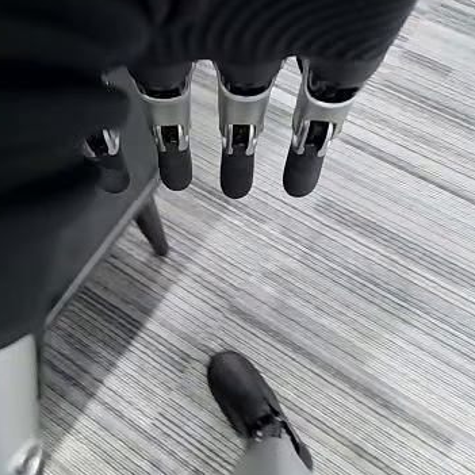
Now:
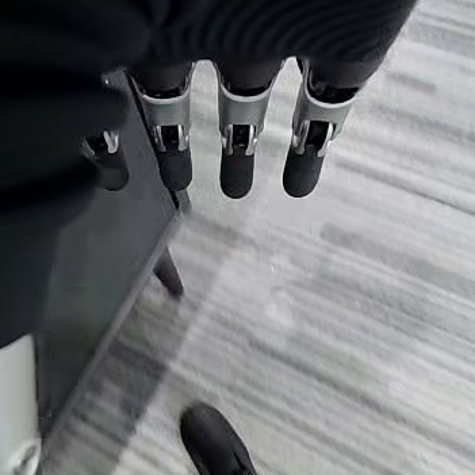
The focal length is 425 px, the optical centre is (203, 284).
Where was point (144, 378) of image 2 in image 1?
[117, 332]
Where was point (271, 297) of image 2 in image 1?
[257, 265]
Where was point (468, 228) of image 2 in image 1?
[464, 215]
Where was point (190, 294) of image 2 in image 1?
[175, 254]
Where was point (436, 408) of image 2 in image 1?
[407, 387]
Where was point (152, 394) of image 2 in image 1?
[124, 349]
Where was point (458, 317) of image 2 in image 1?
[441, 302]
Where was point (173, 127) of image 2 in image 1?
on the gripper
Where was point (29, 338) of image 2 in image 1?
on the gripper
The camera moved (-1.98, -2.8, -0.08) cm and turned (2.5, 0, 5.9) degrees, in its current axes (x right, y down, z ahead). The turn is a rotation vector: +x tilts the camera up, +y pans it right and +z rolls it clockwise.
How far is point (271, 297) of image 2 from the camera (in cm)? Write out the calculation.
Match in image 1: (257, 265)
Lens distortion: small
Without the rotation = (257, 265) rotated by (-2.5, 0, -5.9) degrees = (256, 278)
Shift in y = 278 - 297 = -19 px
Pixels from centre = 278 - 284 = -6 px
Depth = (focal length · move down - pixels from centre · move ahead) / shift = (425 · (-2.8) - (-6) · (-0.08)) / (-19) = (-1190 - 0.48) / (-19) = -1190.48 / (-19) = 62.7 cm
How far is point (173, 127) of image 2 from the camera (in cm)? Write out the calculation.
Match in image 1: it moves with the camera, so can't triangulate
Depth ≈ 16.0 cm
